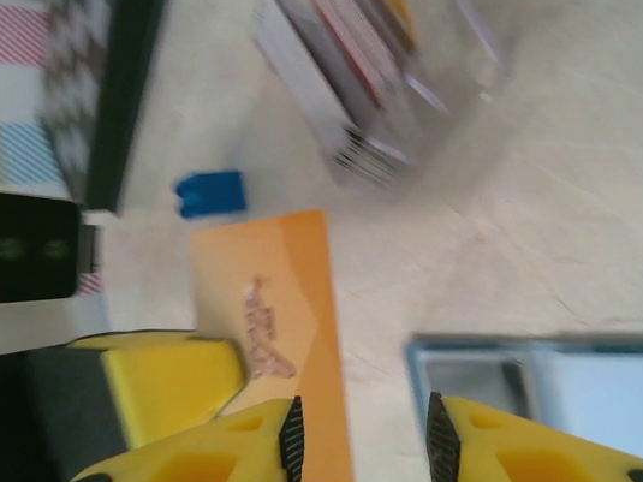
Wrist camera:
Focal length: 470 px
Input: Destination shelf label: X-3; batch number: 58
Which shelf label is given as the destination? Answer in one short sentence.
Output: The destination shelf label is X-3.
Input: Work out how far left or right the small blue cube at (x=209, y=192) is from the claw.
Output: 109mm left.
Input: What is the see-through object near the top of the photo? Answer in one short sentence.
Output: It looks like a clear plastic container holding some thin, flat items.
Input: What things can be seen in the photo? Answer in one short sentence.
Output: There is a flat orange piece, a small blue object, a clear container with flat items in it, a blue-rimmed tray-like object, a dark-edged object, striped material and a yellow and black gripper.
Input: Exercise: find the lateral displacement from the fingertips to the orange credit card at (x=280, y=339).
Output: 26mm left.
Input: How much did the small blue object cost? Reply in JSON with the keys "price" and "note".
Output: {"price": null, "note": "The photo can't show what the small blue object cost."}
